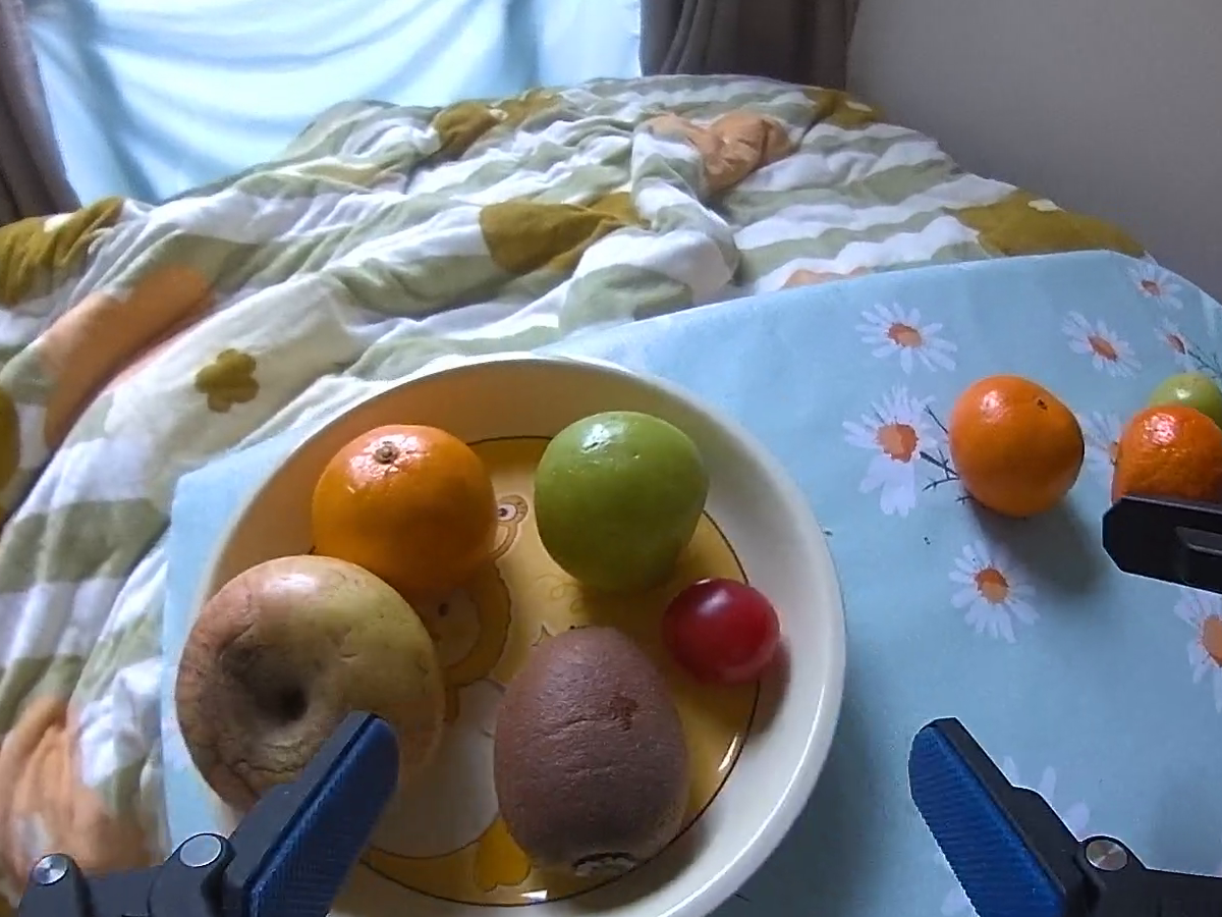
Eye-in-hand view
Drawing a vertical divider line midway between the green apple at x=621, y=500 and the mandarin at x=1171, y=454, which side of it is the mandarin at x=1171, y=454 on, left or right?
right
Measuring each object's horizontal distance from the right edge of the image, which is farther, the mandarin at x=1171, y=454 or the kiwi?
the kiwi
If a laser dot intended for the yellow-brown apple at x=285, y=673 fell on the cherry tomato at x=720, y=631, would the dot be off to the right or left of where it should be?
right
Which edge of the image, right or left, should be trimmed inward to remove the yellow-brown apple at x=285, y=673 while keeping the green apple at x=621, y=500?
left
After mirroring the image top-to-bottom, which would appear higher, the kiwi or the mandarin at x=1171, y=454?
the kiwi
